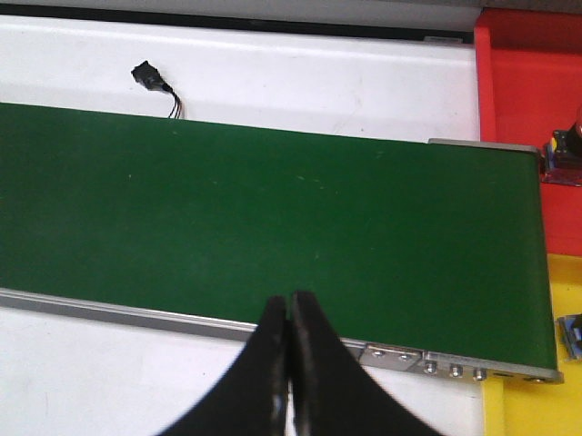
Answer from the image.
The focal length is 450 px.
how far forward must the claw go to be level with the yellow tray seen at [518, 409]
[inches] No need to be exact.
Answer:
6 inches
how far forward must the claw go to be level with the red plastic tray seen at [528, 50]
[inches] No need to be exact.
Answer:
15 inches
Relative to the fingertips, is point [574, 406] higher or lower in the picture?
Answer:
lower
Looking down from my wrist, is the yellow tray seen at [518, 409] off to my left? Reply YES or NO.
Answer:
NO
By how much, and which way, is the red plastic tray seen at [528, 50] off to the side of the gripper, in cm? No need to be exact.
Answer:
23 centimetres right
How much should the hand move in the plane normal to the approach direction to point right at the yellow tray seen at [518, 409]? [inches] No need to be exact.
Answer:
6 inches right / 7 inches down
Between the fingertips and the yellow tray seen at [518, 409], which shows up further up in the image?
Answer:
the fingertips
